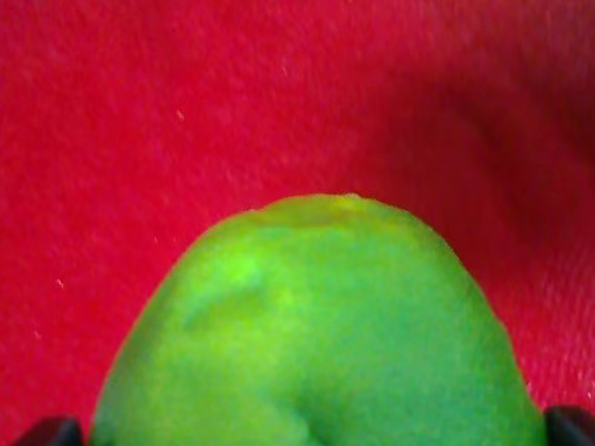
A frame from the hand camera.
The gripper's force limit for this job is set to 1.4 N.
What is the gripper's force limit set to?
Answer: 1.4 N
What's the 3D distance pixel (x=105, y=414) to the spot at pixel (x=310, y=413)? [cm]
Answer: 2.7 centimeters.
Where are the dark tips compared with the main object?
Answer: They are on either side of the rounded green object, at the bottom of the view.
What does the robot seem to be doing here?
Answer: It seems to be picking up or holding a soft-looking object with its gripper.
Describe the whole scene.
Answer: A rounded green object with yellowish patches fills the lower middle of the view, in front of a red, fuzzy, cloth-like surface. Dark gripper tips show at the two bottom corners, and a shadow falls across the red surface on the right.
